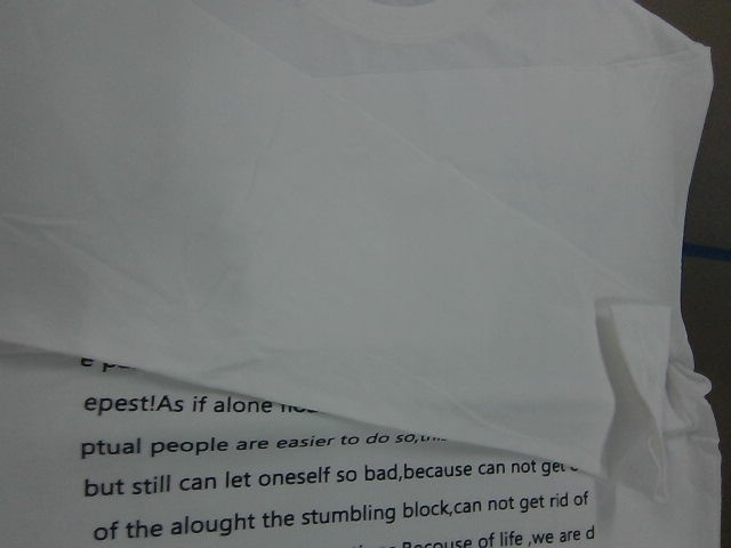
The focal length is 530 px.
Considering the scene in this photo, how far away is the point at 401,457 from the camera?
0.320m

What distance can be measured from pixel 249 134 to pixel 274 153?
1.8 cm

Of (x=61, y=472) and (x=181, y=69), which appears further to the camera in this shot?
(x=181, y=69)

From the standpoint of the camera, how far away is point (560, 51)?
38.6 centimetres

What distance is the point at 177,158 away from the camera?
29.8 centimetres

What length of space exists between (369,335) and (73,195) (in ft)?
0.587

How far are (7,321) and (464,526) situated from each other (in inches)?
11.07

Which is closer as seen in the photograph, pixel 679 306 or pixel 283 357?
pixel 283 357

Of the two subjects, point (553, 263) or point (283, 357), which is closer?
point (283, 357)

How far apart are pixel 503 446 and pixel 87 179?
28.8 centimetres

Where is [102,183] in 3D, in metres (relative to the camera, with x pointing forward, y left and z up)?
(0.286, 0.142, 0.051)

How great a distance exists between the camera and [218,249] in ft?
0.980

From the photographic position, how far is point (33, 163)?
277 mm

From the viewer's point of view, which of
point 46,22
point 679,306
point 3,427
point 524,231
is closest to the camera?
point 3,427

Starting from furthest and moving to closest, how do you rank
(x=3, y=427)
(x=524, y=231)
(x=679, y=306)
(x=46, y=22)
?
(x=679, y=306) > (x=524, y=231) > (x=46, y=22) > (x=3, y=427)

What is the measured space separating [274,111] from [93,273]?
0.137m

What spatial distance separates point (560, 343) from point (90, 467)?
287mm

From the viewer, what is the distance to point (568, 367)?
352 mm

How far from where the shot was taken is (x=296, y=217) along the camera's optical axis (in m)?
0.314

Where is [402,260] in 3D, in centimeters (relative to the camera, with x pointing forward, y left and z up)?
(33.0, -2.3, 1.0)

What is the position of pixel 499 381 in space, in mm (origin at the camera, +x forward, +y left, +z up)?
(337, -85, -66)

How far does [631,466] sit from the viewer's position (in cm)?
36.3

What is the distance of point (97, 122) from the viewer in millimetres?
288
